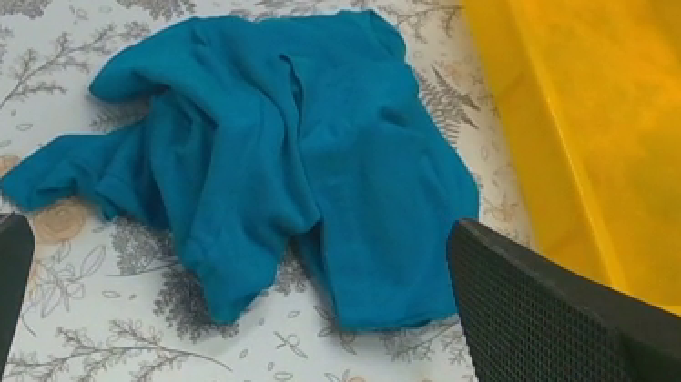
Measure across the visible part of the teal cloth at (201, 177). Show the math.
Real span ≈ 27.0 cm
Endpoints: (0, 185), (462, 167)
Span in the image = √((462 - 0)² + (185 - 167)²) = 462 px
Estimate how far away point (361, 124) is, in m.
0.39
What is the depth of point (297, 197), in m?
0.38
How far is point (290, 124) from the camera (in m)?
0.38
